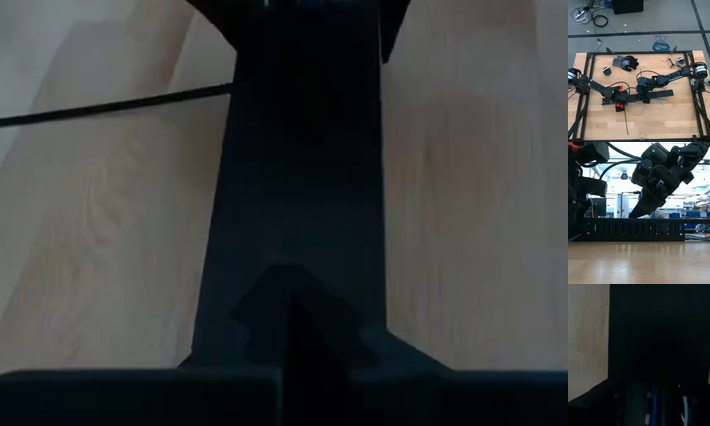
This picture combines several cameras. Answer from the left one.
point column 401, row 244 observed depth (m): 0.142
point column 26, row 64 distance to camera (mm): 194
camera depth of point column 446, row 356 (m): 0.130
